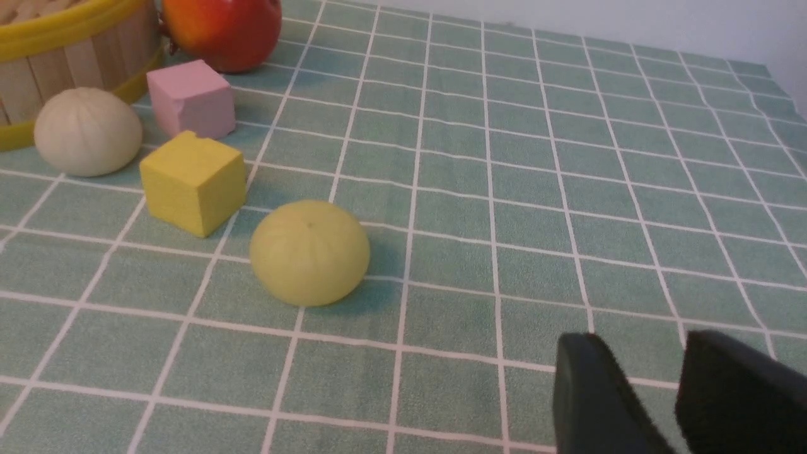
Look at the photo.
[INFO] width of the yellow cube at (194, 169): 5.4 centimeters.
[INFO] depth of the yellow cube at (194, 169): 28.1 centimeters.
